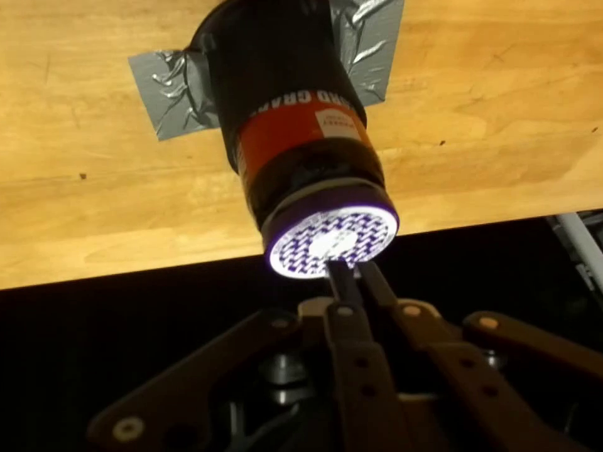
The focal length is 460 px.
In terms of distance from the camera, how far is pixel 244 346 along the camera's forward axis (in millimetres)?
109

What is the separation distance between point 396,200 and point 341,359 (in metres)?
0.38

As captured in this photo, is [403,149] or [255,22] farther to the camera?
[403,149]

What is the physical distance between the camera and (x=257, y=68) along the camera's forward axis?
0.23 m

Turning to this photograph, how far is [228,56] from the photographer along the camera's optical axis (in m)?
0.24

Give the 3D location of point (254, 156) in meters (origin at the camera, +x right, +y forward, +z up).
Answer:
(-0.023, 0.218, 0.033)

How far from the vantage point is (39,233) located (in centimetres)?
36.3

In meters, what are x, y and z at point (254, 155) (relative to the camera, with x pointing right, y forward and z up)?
(-0.023, 0.219, 0.034)

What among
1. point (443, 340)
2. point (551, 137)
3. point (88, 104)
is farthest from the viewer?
point (551, 137)

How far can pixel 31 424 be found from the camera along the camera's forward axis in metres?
0.48

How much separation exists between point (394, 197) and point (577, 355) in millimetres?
355

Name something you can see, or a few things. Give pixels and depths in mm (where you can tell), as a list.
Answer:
- tabletop (23, 113): 268 mm
- pale ring (333, 184)
- dark stand (273, 49): 236 mm

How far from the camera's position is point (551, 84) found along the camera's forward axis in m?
0.38

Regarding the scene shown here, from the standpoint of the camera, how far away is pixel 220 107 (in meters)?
0.25

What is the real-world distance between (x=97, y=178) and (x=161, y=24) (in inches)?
5.27

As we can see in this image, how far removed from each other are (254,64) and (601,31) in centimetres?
26.5

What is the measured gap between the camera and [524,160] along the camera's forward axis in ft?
1.52

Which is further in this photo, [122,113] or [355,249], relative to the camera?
[122,113]
